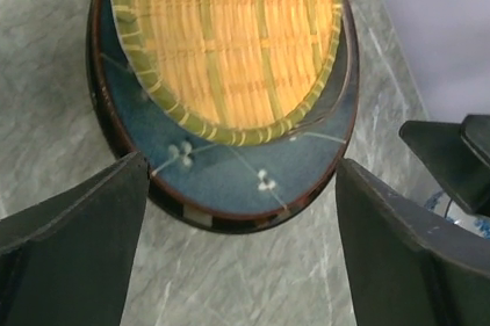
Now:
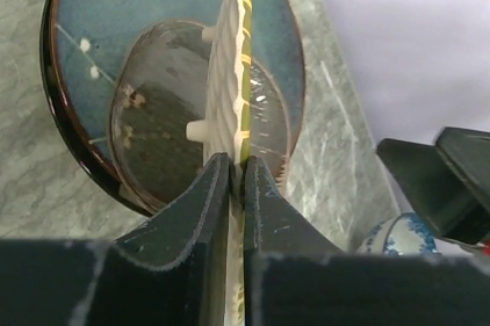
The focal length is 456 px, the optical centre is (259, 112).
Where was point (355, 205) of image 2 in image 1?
[409, 176]
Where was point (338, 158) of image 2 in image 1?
[390, 130]
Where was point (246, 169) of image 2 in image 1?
on the gripper
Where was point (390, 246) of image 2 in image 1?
[446, 216]
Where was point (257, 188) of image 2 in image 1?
on the gripper
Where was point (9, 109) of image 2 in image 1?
[62, 137]
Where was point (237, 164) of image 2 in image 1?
on the gripper
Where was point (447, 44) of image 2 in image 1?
out of view
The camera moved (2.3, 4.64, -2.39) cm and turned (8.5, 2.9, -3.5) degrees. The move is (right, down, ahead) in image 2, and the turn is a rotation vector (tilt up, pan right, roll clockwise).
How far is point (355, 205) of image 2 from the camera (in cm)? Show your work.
In image 1: (409, 176)
Lens distortion: small
Without the rotation = (409, 176) rotated by (-8.5, -2.9, 3.5) degrees = (382, 254)
Disparity in y = 254 - 205 = 49 px
Pixels from centre = 254 - 112 = 142 px
Depth = (focal length * move down - pixels from centre * move ahead) / disparity = (456 * 4.64 - 142 * (-2.39)) / 49 = (2115.84 - (-339.38)) / 49 = 2455.22 / 49 = 50.1 cm
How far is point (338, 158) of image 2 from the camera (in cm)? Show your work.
In image 1: (390, 130)
Lens distortion: small
Without the rotation = (390, 130) rotated by (-8.5, -2.9, 3.5) degrees = (364, 205)
Disparity in y = 205 - 158 = 47 px
Pixels from centre = 205 - 112 = 93 px
Depth = (focal length * move down - pixels from centre * move ahead) / disparity = (456 * 4.64 - 93 * (-2.39)) / 47 = (2115.84 - (-222.27)) / 47 = 2338.11 / 47 = 49.7 cm
